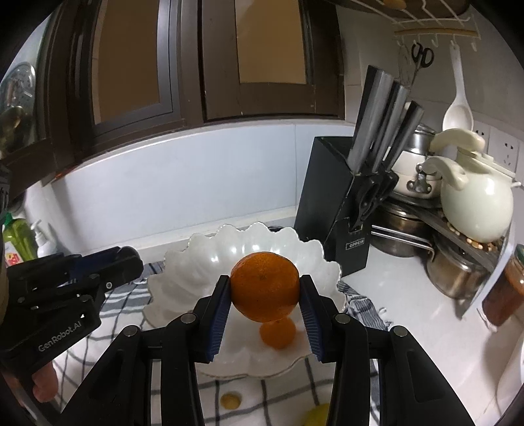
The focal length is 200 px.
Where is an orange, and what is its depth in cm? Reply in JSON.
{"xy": [264, 280], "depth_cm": 10.9}
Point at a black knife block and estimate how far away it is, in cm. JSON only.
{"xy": [326, 206], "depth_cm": 29.9}
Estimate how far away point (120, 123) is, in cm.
36.3
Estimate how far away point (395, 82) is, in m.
0.141
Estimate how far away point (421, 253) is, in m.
0.359
